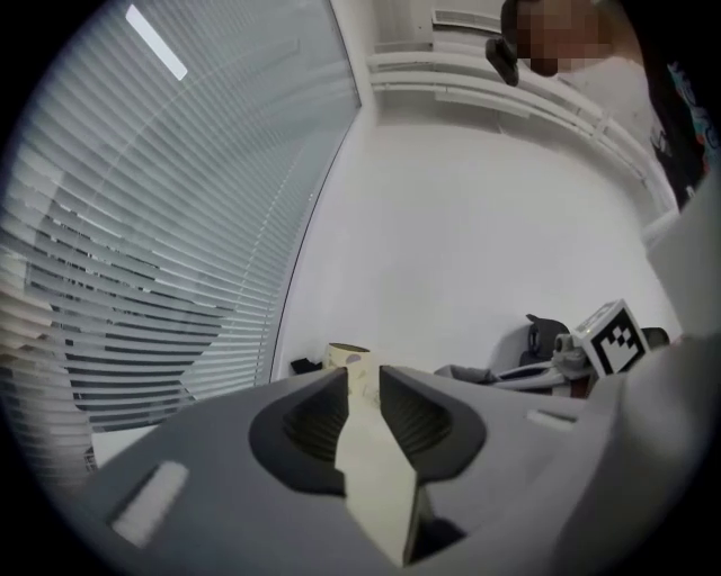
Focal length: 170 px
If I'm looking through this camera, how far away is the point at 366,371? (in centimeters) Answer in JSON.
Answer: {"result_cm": 56.7}
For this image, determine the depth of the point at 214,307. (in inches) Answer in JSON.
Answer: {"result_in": 12.7}
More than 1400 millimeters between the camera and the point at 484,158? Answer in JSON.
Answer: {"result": false}
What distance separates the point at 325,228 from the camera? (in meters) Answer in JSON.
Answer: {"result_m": 0.699}
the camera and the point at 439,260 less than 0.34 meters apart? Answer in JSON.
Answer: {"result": false}
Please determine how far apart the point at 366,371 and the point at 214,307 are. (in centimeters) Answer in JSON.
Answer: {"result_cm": 50.4}
